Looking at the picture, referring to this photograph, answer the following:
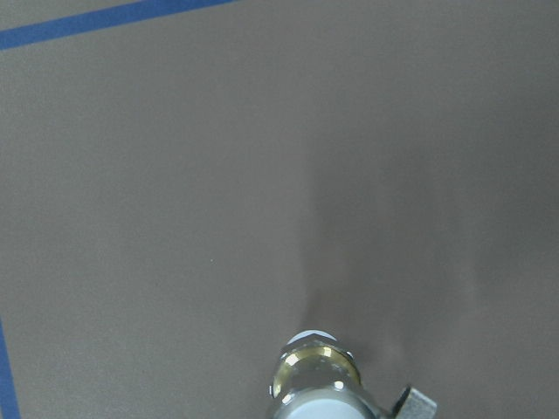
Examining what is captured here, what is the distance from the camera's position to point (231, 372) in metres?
0.218

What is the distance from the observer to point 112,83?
217 millimetres

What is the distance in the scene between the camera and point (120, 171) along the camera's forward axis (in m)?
0.218

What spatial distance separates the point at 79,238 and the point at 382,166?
0.549ft

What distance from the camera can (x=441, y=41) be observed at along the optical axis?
21.1 cm

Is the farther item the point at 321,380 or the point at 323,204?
the point at 323,204

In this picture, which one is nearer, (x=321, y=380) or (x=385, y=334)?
(x=321, y=380)

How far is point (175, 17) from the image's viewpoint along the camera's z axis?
0.216 metres

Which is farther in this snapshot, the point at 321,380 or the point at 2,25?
the point at 2,25

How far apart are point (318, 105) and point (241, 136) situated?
0.044 metres

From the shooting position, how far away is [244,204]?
216 millimetres

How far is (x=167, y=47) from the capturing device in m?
0.216

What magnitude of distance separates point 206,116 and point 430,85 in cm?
11.9

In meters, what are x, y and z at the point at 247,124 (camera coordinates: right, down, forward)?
(-0.017, -0.046, 0.215)

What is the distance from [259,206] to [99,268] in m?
0.094

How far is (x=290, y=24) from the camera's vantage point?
214mm

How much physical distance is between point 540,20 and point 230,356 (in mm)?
241

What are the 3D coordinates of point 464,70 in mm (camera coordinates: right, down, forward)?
(96, -74, 211)

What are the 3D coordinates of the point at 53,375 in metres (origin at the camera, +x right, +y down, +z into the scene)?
(-0.124, 0.090, 0.222)

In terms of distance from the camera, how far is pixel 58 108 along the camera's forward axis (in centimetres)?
21.9
